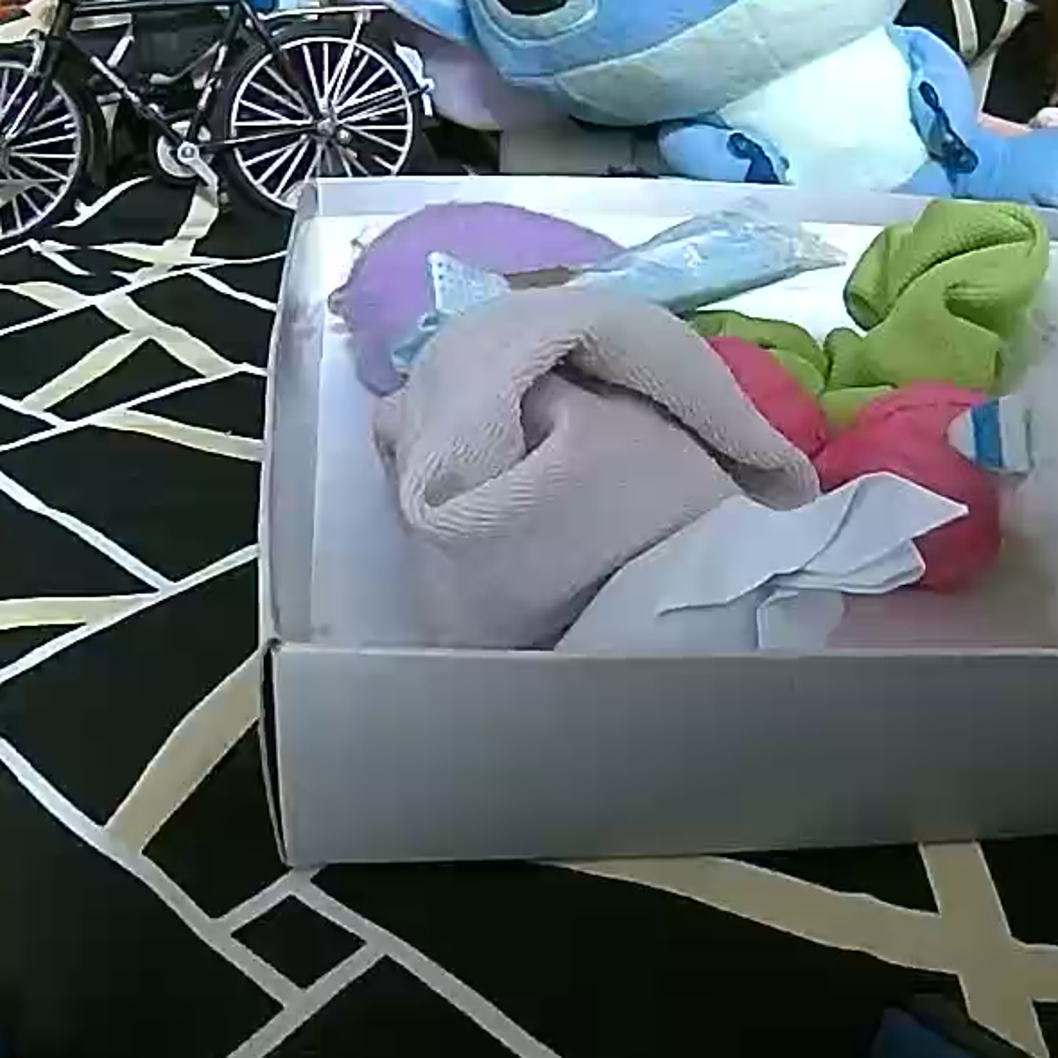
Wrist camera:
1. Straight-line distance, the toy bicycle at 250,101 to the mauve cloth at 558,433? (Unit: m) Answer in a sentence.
A straight line from the toy bicycle at 250,101 to the mauve cloth at 558,433 would be 0.305 metres long.
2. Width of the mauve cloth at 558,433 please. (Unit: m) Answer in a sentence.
Edge to edge, the mauve cloth at 558,433 spans 0.042 metres.
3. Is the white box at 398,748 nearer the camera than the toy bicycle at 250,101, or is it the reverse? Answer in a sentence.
The white box at 398,748 and the toy bicycle at 250,101 differ in depth, and the closer of them is the white box.
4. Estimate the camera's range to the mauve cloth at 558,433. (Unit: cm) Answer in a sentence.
The distance between the lens and the mauve cloth at 558,433 is 17.6 centimetres.
